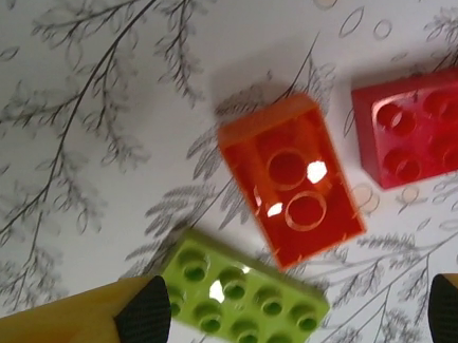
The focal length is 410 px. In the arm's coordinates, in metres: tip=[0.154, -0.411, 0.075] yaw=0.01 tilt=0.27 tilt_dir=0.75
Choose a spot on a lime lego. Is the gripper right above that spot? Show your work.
Lime lego: pixel (239, 296)
Spot straight below the gripper: (274, 222)
Offset right in the picture: about -0.011 m
Offset up in the picture: about -0.033 m
Picture right, in the arm's axes = (cos(yaw), sin(yaw)) = (cos(0.01), sin(0.01)) = (1.000, 0.010)
Picture up, in the arm's axes = (-sin(yaw), cos(yaw)) = (-0.010, 1.000)
Move = offset right * picture right + offset up * picture up = -0.011 * (1.000, 0.010) + (-0.033) * (-0.010, 1.000) = (-0.011, -0.033) m
Target = tip + move = (0.154, -0.411) + (-0.011, -0.033) = (0.143, -0.444) m
Length of the move = sqrt((-0.011)^2 + (-0.033)^2) = 0.035 m
Lined up (within 0.02 m)? 0.035 >= 0.02, so no
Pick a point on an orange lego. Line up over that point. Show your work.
Orange lego: pixel (290, 194)
Spot straight below the gripper: (274, 222)
Offset right in the picture: about 0.005 m
Offset up in the picture: about 0.009 m
Picture right, in the arm's axes = (cos(yaw), sin(yaw)) = (cos(0.01), sin(0.01)) = (1.000, 0.010)
Picture up, in the arm's axes = (-sin(yaw), cos(yaw)) = (-0.010, 1.000)
Move = offset right * picture right + offset up * picture up = 0.005 * (1.000, 0.010) + 0.009 * (-0.010, 1.000) = (0.005, 0.009) m
Target = tip + move = (0.154, -0.411) + (0.005, 0.009) = (0.159, -0.402) m
Length of the move = sqrt(0.005^2 + 0.009^2) = 0.010 m
Lined up already (within 0.02 m)? 0.010 < 0.02, so yes
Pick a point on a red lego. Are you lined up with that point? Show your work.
Red lego: pixel (456, 117)
Spot straight below the gripper: (274, 222)
Offset right in the picture: about 0.059 m
Offset up in the picture: about 0.030 m
Picture right, in the arm's axes = (cos(yaw), sin(yaw)) = (cos(0.01), sin(0.01)) = (1.000, 0.010)
Picture up, in the arm's axes = (-sin(yaw), cos(yaw)) = (-0.010, 1.000)
Move = offset right * picture right + offset up * picture up = 0.059 * (1.000, 0.010) + 0.030 * (-0.010, 1.000) = (0.059, 0.031) m
Target = tip + move = (0.154, -0.411) + (0.059, 0.031) = (0.213, -0.380) m
Length of the move = sqrt(0.059^2 + 0.031^2) = 0.067 m
Lined up (within 0.02 m)? 0.067 >= 0.02, so no
